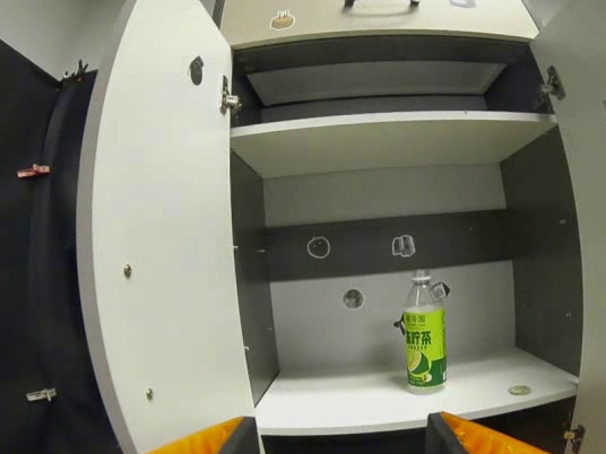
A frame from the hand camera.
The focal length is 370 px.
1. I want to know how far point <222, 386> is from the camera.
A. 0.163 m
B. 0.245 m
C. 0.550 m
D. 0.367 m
D
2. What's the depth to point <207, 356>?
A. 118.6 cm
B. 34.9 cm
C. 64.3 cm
B
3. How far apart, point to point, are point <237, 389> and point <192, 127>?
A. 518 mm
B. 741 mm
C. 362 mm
C
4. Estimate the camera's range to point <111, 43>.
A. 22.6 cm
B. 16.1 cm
A
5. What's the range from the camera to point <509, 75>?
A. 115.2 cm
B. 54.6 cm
B
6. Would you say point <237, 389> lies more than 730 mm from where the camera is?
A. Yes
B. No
B
